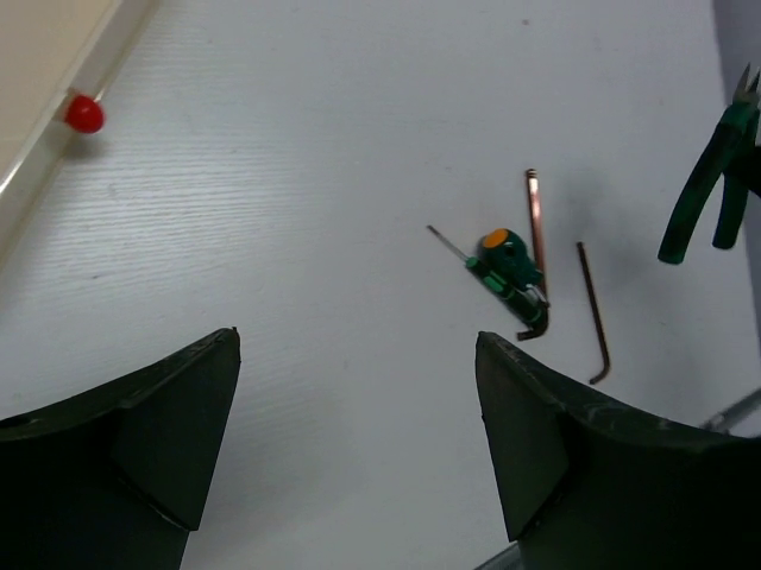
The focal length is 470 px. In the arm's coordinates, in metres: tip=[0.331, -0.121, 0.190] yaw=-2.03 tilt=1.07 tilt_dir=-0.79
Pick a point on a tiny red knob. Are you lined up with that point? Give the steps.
Tiny red knob: at (86, 118)
Where the gripper would land if it went straight down: (225, 337)
Gap right in the picture ≈ -0.083 m
Gap up in the picture ≈ 0.111 m
Picture right, in the arm's axes = (cos(yaw), sin(yaw)) = (cos(-2.03), sin(-2.03)) = (-0.443, -0.896)
Picture up, in the arm's axes = (-sin(yaw), cos(yaw)) = (0.896, -0.443)
Move = gap right * picture right + gap up * picture up = -0.083 * (-0.443, -0.896) + 0.111 * (0.896, -0.443) = (0.136, 0.025) m
Target = tip + move = (0.331, -0.121) + (0.136, 0.025) = (0.467, -0.096) m
Distance to move = sqrt(0.136^2 + 0.025^2) = 0.138 m
Lined up (within 0.02 m)? 0.138 >= 0.02, so no
